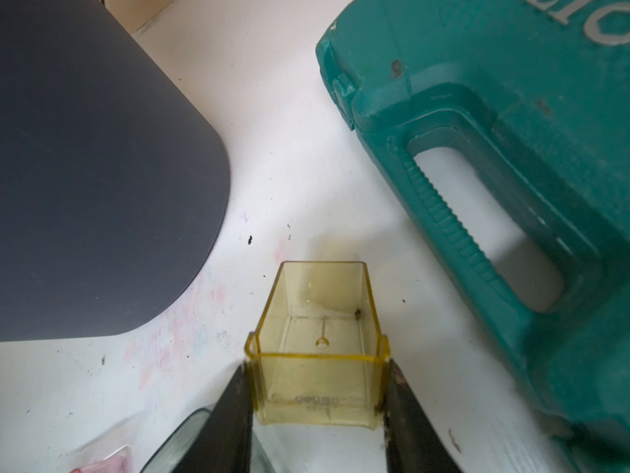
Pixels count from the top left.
point (x=130, y=438) depth from viewpoint:
177 mm
depth of point (x=309, y=157):
194 mm
nearer to lens (point (x=50, y=447) / point (x=502, y=203)):
point (x=502, y=203)
camera-to-point (x=251, y=188) distance:
206 mm
point (x=113, y=181) range from camera:
125 mm
point (x=255, y=182) depth from viewpoint:
206 mm
estimated 3D distance, point (x=113, y=181) to point (x=50, y=447):
209 mm
